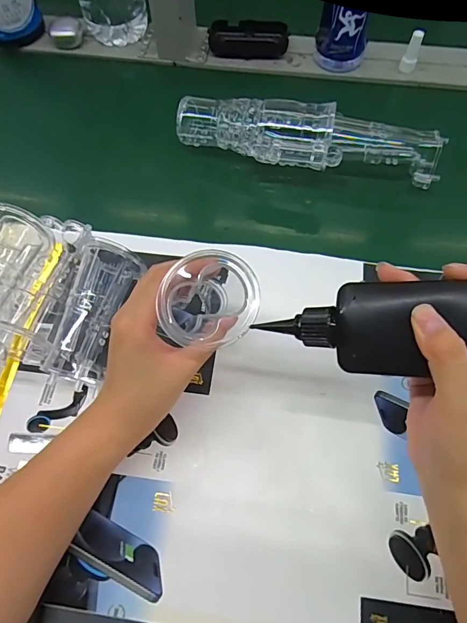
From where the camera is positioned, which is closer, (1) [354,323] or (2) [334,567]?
(1) [354,323]

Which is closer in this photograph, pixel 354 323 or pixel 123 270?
pixel 354 323

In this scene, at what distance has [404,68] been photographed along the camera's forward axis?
22.76 inches

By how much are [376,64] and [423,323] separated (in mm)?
512

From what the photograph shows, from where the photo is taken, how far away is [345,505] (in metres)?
0.345

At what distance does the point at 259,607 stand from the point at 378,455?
0.151 meters

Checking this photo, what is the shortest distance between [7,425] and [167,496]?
15.8cm

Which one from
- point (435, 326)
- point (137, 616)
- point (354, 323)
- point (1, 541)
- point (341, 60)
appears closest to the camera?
point (435, 326)

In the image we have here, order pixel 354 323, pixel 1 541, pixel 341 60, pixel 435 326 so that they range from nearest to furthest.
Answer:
pixel 435 326 → pixel 354 323 → pixel 1 541 → pixel 341 60

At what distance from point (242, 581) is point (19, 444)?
22.1 centimetres

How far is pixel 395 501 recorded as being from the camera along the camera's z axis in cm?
34.6

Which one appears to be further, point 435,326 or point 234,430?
point 234,430

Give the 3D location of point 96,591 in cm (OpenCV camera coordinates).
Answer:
(-10.5, 21.4, 31.9)

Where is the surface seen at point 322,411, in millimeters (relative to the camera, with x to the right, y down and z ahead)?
(80, 90, 377)

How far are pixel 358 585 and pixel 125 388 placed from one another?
0.234 m

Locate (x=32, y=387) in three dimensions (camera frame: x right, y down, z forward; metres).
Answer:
(-0.185, 0.070, 0.385)

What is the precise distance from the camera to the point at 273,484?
35.1cm

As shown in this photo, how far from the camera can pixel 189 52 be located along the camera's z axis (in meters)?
0.592

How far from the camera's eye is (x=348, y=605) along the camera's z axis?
316 millimetres

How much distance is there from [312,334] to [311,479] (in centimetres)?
15.8

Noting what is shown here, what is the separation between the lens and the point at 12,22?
22.38 inches

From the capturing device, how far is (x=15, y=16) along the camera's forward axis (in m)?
0.566

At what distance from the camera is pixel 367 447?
0.363 metres
